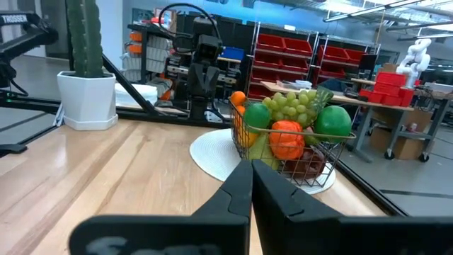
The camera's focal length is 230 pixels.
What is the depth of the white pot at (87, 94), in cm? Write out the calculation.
Physical span: about 13.3 cm
Edge pixels: (87, 78), (87, 129)
Span in the image = 129 - 78 = 51 px
Depth = focal length * physical span / span in the image = 230 * 13.3 / 51 = 60.0 cm
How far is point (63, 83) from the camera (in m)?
0.548
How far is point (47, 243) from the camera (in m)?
0.270
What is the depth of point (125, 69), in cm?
257.3
